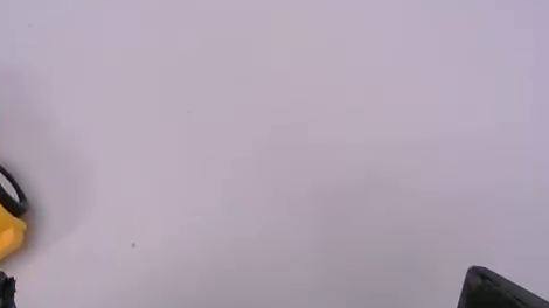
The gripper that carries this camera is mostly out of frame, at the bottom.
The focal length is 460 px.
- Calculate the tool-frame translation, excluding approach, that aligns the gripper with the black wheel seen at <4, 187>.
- Left 0.093 m and down 0.027 m.
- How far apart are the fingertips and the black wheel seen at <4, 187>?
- 0.126 m.
